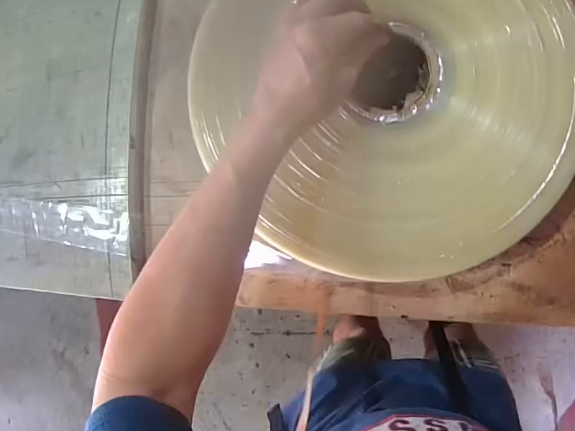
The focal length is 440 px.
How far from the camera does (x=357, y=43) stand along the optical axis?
1.126ft

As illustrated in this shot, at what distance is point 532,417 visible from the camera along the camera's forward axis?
46.70 inches

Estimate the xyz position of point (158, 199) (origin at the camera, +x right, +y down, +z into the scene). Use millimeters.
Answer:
(-152, -23, 507)

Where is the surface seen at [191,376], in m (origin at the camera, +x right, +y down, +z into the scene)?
(-0.076, 0.117, 0.314)

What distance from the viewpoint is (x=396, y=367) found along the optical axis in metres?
0.60

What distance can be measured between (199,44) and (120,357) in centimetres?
30.2

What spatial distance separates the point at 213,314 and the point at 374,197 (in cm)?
17.4

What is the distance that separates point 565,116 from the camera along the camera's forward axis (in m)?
0.34

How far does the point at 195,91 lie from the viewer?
1.402ft

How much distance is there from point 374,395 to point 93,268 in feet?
1.30

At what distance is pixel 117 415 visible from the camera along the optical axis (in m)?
0.25

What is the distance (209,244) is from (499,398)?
47.2cm

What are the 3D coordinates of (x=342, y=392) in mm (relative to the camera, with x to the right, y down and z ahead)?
(69, 233, 549)

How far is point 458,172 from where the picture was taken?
37.0 centimetres

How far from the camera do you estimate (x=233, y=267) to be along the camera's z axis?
34.1 cm

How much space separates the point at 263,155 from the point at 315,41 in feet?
0.32

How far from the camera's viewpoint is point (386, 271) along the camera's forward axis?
39.4 centimetres
